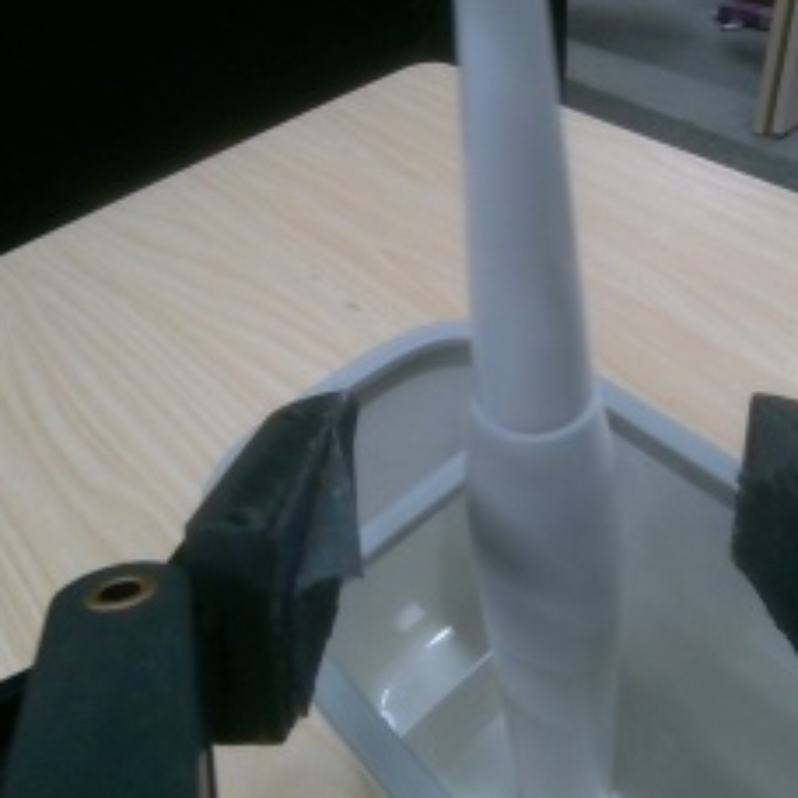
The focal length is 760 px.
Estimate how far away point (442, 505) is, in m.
0.138
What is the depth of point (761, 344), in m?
0.308
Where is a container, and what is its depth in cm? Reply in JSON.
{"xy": [414, 386], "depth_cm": 16.4}
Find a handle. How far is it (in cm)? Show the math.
Position in the image: (533, 411)
Edges: (474, 399), (592, 391)
Size in pixels = sqrt((592 - 474)^2 + (399 - 391)^2) = 118 px
True size ≈ 1.5 cm
Depth = focal length * true size / size in pixels = 760 * 1.5 / 118 = 9.7 cm
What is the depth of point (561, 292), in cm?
8.5
